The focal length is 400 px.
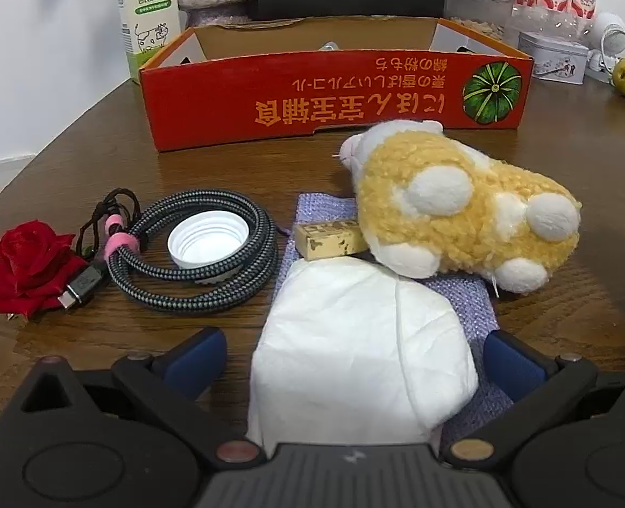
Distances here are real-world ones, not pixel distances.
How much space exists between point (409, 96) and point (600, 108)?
1.041ft

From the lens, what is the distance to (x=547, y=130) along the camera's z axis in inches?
12.88

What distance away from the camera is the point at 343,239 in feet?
0.581

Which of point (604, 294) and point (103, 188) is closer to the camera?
point (604, 294)

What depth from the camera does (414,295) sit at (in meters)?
0.151

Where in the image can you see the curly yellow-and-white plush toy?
[461,216]

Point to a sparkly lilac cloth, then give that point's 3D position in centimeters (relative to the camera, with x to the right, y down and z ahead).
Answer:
[471,308], at (6.5, 2.3, 15.5)

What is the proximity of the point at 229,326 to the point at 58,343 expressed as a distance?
8.9 centimetres

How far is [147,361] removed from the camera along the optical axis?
0.099m

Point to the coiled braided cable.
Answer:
[261, 255]

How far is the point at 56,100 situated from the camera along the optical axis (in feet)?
2.148

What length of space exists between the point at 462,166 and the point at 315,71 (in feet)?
0.576

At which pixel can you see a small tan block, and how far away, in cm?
[329, 240], 17.7 cm

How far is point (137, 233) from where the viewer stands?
203 millimetres

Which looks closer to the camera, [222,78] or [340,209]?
[340,209]

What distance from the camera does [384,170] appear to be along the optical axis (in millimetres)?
151

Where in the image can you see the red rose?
[30,267]

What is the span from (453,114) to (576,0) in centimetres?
46.2

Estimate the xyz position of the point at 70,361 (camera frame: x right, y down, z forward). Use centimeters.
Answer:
(-11.2, 5.0, 15.5)

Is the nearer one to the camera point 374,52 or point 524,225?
point 524,225

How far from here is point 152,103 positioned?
27.6 cm

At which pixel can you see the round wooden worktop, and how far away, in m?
(574, 178), 0.257 m

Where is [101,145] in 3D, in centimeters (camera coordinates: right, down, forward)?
(-20.4, -10.0, 33.6)
